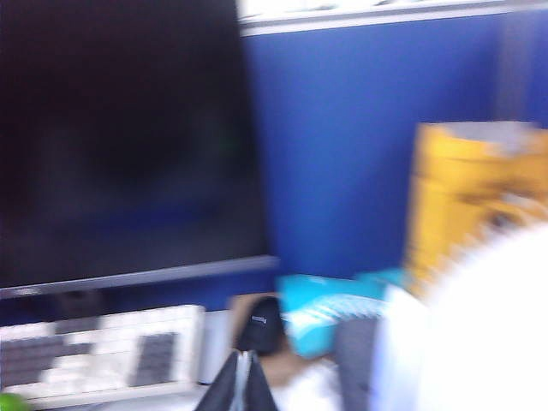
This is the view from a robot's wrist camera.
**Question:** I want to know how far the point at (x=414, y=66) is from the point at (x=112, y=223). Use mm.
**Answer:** 434 mm.

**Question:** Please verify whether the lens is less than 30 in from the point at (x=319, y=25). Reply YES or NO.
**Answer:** YES.

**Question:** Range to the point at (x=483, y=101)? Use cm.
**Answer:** 55.3 cm.

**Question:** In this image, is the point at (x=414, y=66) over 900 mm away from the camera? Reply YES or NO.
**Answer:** NO.

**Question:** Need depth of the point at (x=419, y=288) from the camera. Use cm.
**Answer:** 53.7 cm.

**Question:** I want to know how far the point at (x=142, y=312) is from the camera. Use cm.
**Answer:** 60.4 cm.

